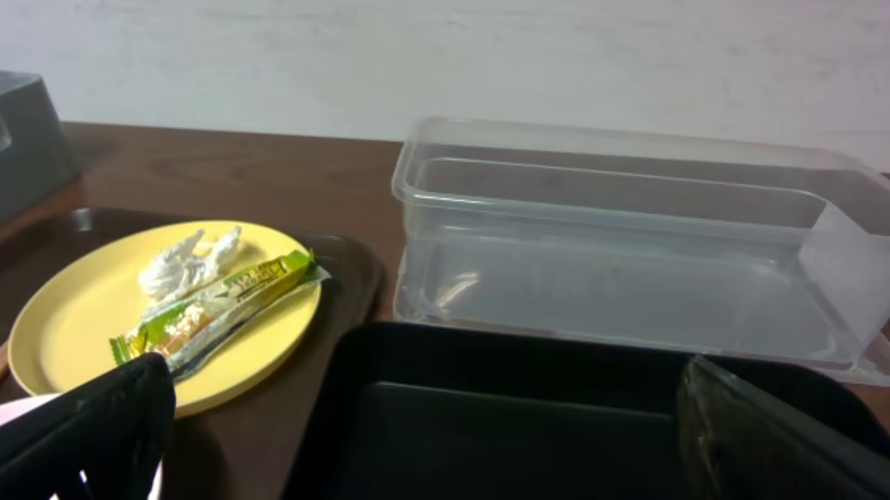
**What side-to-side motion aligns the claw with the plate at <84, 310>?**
22.7 centimetres left, more or less.

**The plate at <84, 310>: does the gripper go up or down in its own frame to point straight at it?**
The gripper should go down.

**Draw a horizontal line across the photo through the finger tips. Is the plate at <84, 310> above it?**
Yes.

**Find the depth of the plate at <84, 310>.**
It's 34.3 centimetres away.

